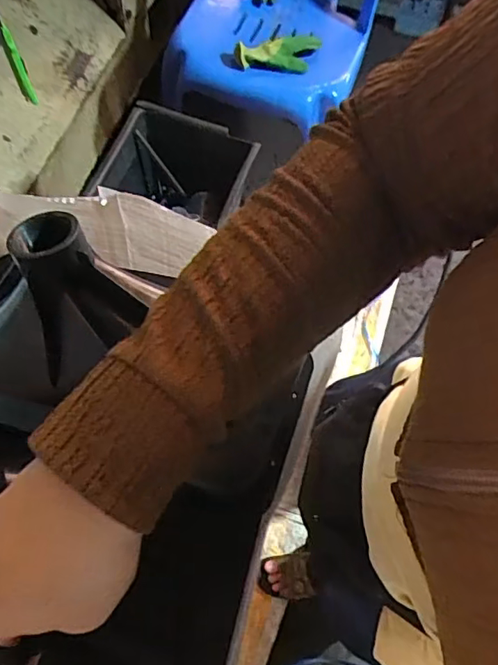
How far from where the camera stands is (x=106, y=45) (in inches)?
55.96

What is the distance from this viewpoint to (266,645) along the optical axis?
1.094 meters

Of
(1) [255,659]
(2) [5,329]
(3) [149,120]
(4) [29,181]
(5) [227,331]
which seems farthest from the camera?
(4) [29,181]

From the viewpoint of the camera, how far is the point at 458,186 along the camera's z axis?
237mm

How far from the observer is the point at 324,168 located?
25.8 centimetres

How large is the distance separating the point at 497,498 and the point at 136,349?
0.482ft

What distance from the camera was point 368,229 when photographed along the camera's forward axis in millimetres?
248

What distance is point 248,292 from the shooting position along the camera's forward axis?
236mm

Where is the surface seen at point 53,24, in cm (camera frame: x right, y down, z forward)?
(-46.1, -72.2, 129.3)

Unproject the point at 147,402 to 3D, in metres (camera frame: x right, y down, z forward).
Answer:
(-0.039, 0.027, 0.207)

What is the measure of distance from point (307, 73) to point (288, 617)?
3.872 ft

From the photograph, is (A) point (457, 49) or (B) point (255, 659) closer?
(A) point (457, 49)

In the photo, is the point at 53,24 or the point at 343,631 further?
the point at 53,24

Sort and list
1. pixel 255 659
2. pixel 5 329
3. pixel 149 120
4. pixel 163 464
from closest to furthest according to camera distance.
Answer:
pixel 163 464, pixel 5 329, pixel 149 120, pixel 255 659

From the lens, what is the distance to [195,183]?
1053 millimetres

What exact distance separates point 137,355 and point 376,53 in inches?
81.04

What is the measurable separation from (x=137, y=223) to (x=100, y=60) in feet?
3.801

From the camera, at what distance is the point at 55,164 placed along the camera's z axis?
128.2 cm

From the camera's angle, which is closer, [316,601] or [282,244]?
[282,244]

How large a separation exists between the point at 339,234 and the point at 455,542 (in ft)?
0.448

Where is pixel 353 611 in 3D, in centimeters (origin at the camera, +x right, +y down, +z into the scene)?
(22.8, 60.7, 116.0)

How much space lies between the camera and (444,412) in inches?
8.57

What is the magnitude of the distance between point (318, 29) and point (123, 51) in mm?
532
